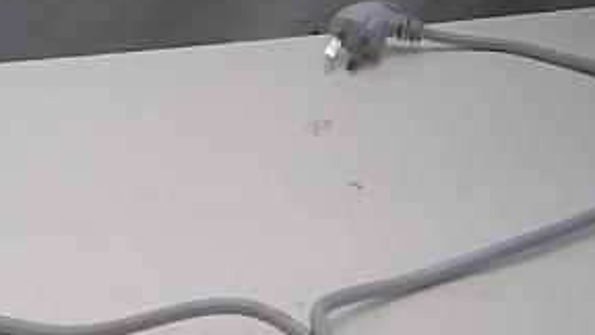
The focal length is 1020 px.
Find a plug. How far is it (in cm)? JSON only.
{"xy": [362, 27], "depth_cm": 62.2}
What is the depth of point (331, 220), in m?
0.485
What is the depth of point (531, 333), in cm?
40.4
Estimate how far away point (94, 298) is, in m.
0.443
